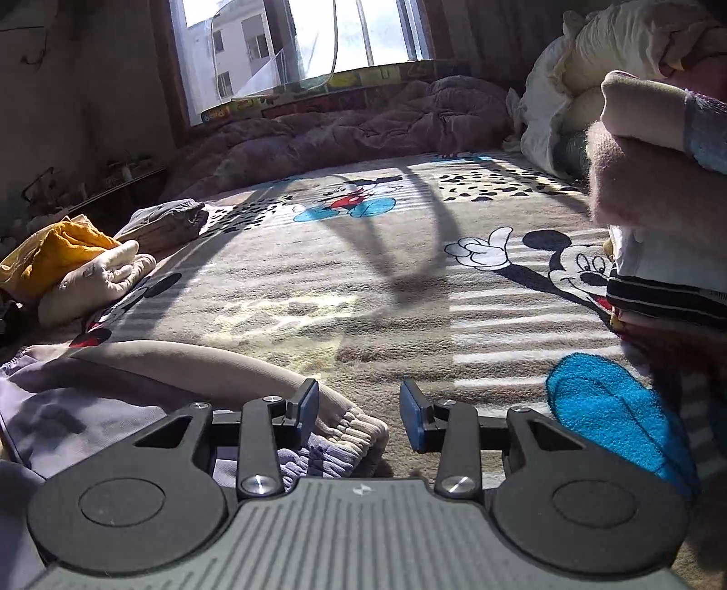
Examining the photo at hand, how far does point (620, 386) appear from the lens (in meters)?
0.157

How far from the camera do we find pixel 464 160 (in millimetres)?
882

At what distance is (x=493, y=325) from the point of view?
231 millimetres

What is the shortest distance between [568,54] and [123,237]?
101.7cm

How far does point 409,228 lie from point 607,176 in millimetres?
308

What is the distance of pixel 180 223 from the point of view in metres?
0.620

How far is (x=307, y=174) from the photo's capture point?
1072 mm

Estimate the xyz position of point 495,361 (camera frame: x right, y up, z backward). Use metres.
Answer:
(0.087, -0.035, -0.200)

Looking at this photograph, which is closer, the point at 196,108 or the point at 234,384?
the point at 234,384

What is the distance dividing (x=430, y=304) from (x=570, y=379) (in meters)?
0.129

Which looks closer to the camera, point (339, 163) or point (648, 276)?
point (648, 276)

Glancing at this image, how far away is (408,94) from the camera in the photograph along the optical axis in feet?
4.117

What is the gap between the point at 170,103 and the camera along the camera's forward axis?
4.706ft

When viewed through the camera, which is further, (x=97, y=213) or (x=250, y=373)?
(x=97, y=213)

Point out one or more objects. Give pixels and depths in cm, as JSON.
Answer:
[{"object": "purple quilt", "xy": [341, 131], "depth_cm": 119.8}]

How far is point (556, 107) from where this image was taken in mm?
558

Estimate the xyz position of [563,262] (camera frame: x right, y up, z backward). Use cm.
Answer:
(20.4, 4.4, -29.1)

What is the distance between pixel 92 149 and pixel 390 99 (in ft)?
6.311
